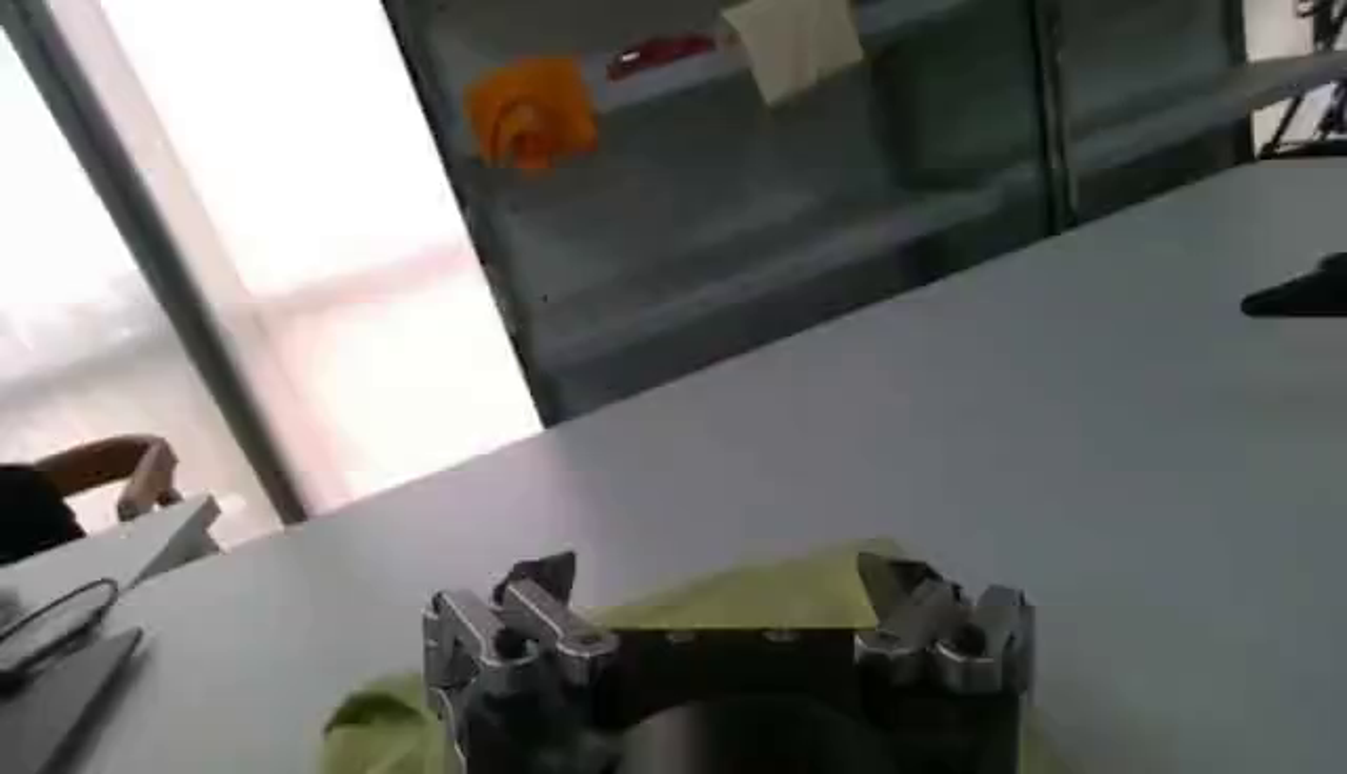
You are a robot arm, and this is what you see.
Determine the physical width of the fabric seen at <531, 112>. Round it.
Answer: 0.17 m
